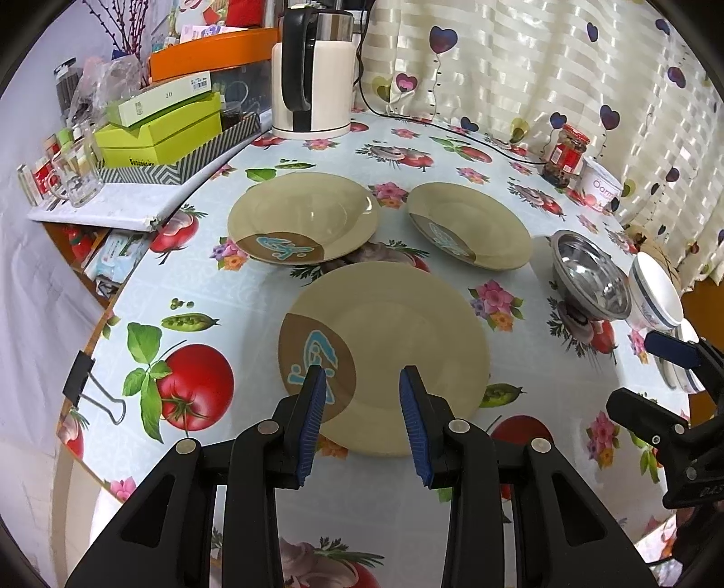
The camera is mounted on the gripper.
Q: Of the spot at pixel (179, 217) and the spot at pixel (303, 429), which is a longer way from the camera?
A: spot at pixel (179, 217)
Q: Roughly how far is the spot at pixel (179, 217) from the spot at pixel (183, 394) in the actual scene in mm? Digits only.
A: 209
Q: Say the depth of the spot at pixel (183, 394). (Unit: mm) Digits only.
A: 164
Q: What distance is there between the spot at pixel (344, 504) and the spot at pixel (552, 248) in mm? Digits only.
A: 294
Q: How distant is the spot at pixel (292, 295) from the spot at pixel (430, 411) in mm? Digits only.
A: 164
Q: Which one is deeper in the image, the spot at pixel (430, 411) or the spot at pixel (344, 504)?
A: spot at pixel (344, 504)
Q: What is the distance between the camera and the spot at pixel (552, 248) in mm? Digits only.
A: 236
